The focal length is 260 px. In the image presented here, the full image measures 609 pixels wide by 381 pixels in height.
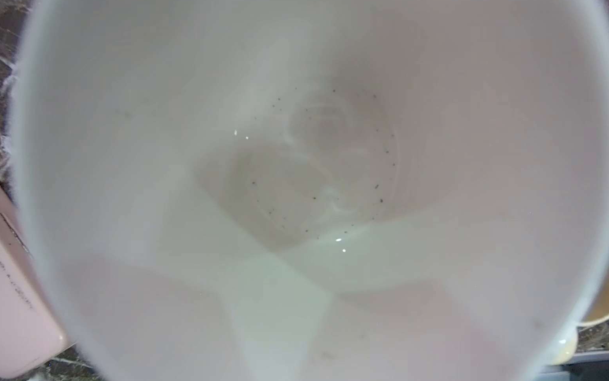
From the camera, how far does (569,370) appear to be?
26.5 cm

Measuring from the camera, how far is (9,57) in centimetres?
24.6

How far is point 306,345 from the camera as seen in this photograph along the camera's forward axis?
0.067 m

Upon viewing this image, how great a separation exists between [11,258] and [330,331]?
29.1 cm

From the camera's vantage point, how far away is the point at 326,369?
62 mm

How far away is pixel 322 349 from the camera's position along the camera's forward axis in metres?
0.067

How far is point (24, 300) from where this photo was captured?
9.04 inches

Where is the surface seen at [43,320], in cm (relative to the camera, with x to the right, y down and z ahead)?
(-21.5, 10.2, 23.1)

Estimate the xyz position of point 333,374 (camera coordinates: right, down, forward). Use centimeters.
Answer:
(0.7, 4.0, 6.0)

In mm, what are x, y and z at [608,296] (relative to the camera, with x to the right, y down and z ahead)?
(217, 71, 171)

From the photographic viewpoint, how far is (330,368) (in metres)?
0.061

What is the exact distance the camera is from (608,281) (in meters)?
0.175

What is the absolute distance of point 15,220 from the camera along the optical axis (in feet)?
0.805
